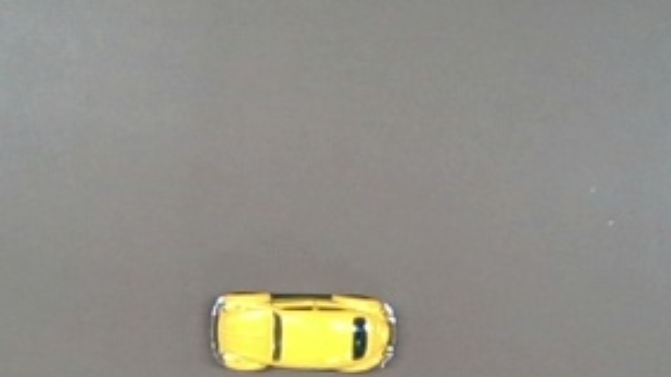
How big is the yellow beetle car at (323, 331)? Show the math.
Real size ≈ 11.1 cm
Opposite edges: (212, 331), (394, 331)
Size in pixels = 394 − 212 = 182 px
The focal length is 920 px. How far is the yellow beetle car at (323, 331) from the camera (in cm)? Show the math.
Distance = focal length × real size / size in pixels = 920 × 11.1 / 182 = 56.1 cm
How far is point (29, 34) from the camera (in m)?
0.561
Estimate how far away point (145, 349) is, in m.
0.586
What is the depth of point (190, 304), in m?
0.583
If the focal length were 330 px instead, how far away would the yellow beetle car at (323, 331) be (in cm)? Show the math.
Distance = focal length × real size / size in pixels = 330 × 11.1 / 182 = 20.1 cm
